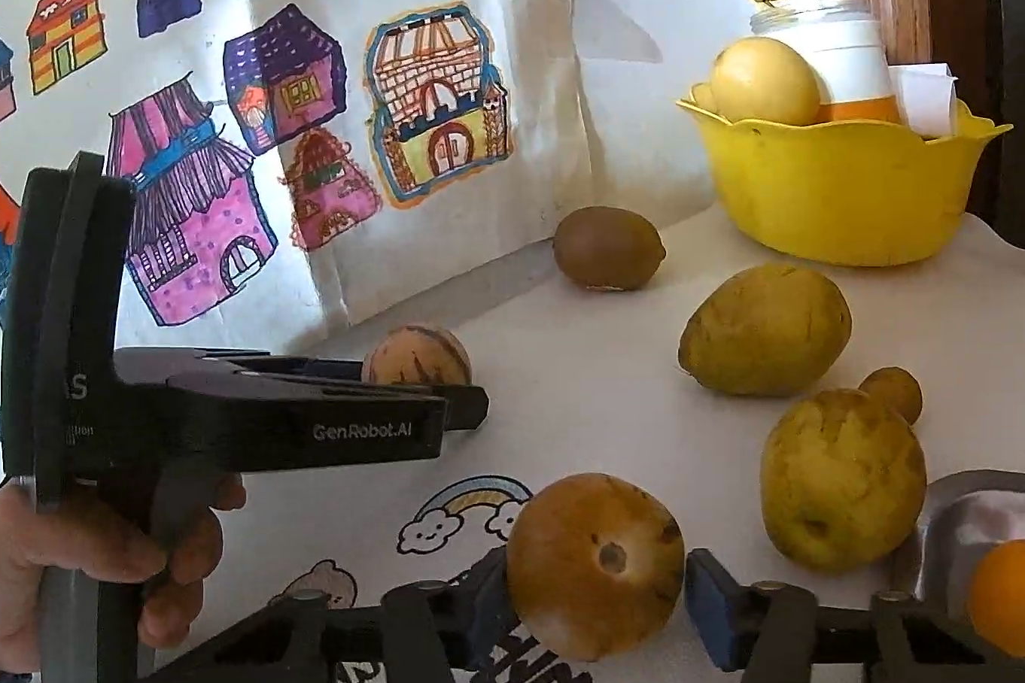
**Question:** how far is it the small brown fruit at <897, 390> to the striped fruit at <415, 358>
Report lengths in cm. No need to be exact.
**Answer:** roughly 19 cm

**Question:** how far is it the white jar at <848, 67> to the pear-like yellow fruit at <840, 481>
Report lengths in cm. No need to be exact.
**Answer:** roughly 25 cm

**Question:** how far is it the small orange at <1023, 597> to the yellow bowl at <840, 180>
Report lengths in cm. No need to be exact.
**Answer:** roughly 22 cm

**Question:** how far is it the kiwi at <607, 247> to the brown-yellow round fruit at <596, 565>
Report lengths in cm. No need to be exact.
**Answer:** roughly 23 cm

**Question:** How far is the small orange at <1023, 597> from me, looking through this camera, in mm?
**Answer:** Around 112 mm.

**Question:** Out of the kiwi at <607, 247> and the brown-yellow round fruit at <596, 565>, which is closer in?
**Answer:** Closer: the brown-yellow round fruit

